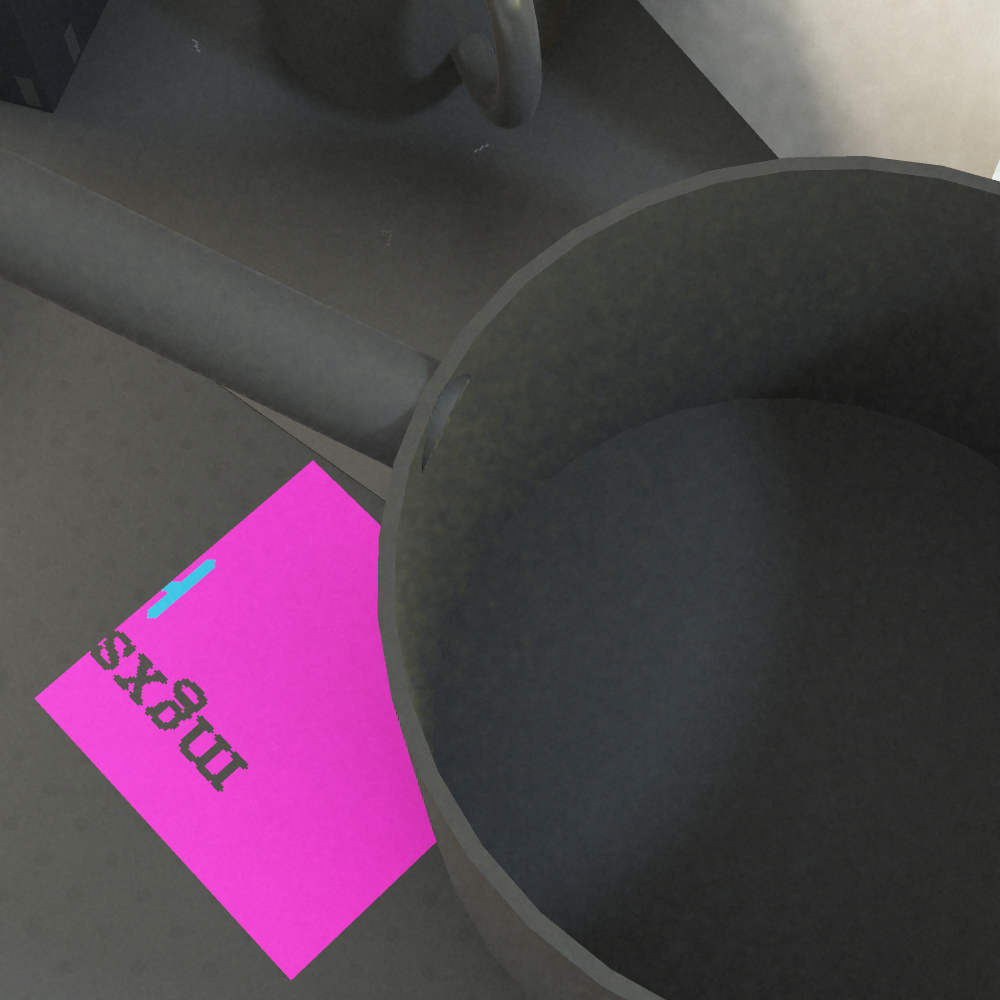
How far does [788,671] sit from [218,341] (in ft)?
0.496

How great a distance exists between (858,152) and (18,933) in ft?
0.841

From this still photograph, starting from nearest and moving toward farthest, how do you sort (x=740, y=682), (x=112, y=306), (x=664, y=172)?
(x=112, y=306), (x=740, y=682), (x=664, y=172)

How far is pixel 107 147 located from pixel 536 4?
115 mm

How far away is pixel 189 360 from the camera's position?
1.109ft

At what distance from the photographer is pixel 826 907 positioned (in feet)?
1.262

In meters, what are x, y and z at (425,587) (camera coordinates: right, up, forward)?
(-0.015, -0.017, 0.367)

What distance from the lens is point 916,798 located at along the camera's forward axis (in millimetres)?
394

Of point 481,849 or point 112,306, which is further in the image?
point 112,306

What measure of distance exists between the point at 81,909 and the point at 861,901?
165mm

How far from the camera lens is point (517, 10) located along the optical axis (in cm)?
39.4

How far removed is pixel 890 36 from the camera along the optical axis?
1.280ft

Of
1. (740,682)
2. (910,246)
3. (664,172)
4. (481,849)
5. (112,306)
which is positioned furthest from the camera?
(664,172)

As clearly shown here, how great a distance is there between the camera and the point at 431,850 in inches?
15.57

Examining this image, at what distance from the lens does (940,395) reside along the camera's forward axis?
0.415 metres

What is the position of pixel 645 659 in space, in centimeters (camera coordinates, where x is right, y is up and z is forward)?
(3.2, -3.5, 40.7)

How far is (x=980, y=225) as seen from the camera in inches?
14.09

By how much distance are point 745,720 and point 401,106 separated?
181mm

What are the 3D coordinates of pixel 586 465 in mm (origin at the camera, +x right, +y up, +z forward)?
(20, 8, 427)

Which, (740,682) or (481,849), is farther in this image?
(740,682)

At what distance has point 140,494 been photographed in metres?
0.430

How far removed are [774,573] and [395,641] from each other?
129 mm

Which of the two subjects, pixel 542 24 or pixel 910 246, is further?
pixel 542 24
